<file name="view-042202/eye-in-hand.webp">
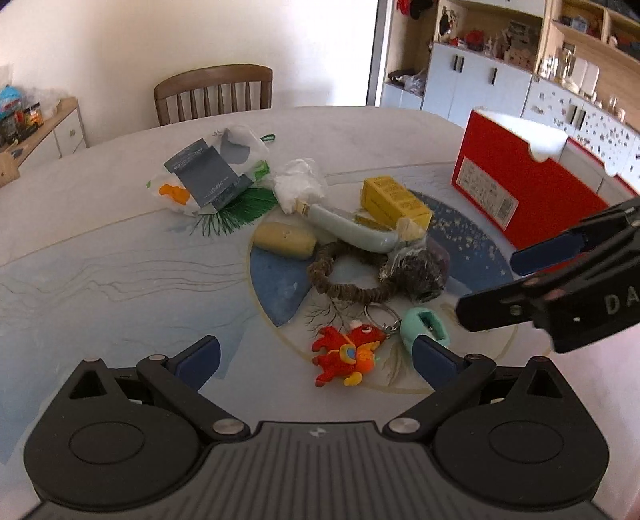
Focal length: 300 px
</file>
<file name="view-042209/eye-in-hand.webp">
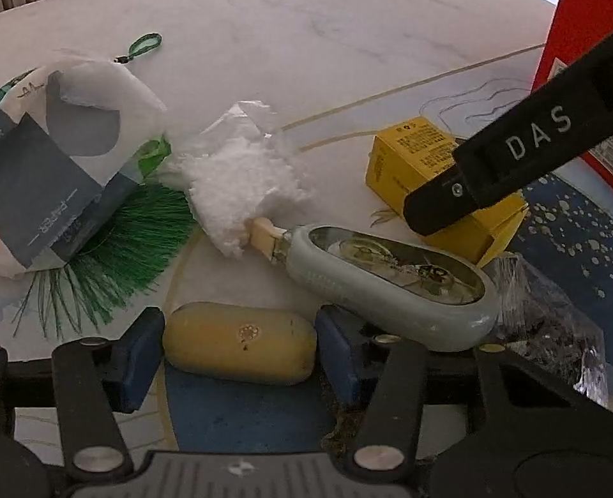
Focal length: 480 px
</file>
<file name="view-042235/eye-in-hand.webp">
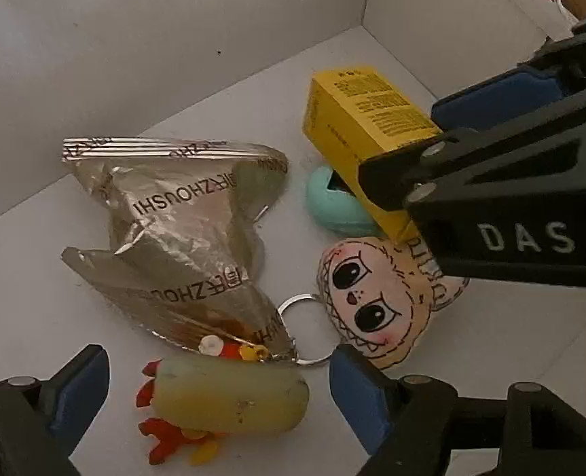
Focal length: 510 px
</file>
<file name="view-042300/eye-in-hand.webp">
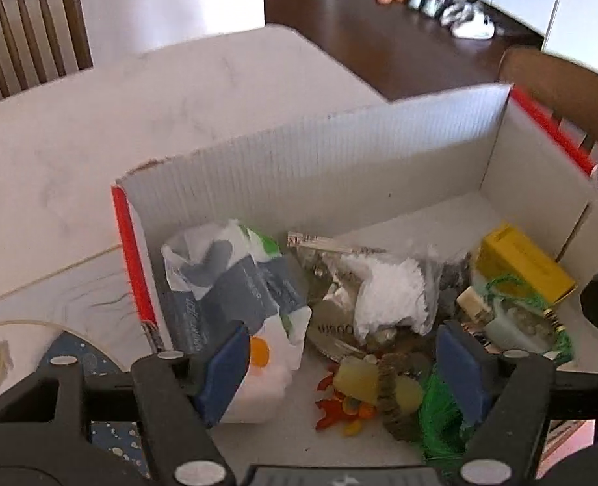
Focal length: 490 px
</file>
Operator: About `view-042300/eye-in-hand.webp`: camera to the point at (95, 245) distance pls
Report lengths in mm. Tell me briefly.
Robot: About 370 mm.
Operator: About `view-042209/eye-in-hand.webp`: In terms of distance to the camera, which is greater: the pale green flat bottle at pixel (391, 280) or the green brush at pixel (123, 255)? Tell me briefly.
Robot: Farther: the green brush
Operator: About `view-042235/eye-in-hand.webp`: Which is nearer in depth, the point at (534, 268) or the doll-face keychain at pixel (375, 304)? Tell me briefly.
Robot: I'd say the point at (534, 268).
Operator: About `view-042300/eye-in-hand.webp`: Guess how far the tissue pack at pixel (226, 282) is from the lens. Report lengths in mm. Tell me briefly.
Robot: The camera is 267 mm from the tissue pack at pixel (226, 282).
